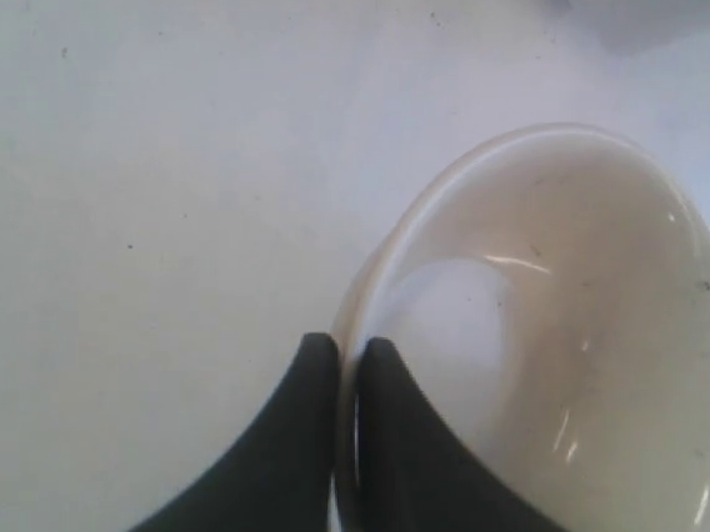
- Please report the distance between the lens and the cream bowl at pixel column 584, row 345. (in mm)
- It's 186 mm away.
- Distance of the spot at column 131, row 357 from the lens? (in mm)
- Approximately 184 mm.
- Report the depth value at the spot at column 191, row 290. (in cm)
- 19.1 cm from the camera.
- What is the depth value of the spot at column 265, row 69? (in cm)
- Looks like 20.4 cm.
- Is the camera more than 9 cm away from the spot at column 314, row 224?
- Yes.
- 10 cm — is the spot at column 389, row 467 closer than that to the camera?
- Yes.
